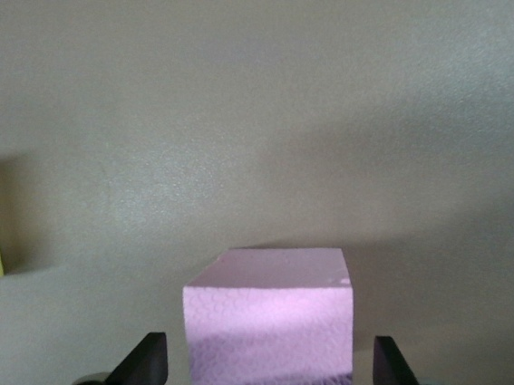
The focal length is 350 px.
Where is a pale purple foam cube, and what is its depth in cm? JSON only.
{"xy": [268, 312], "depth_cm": 12.3}
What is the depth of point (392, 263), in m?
0.182
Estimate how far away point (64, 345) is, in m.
0.202
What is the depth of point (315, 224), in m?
0.181
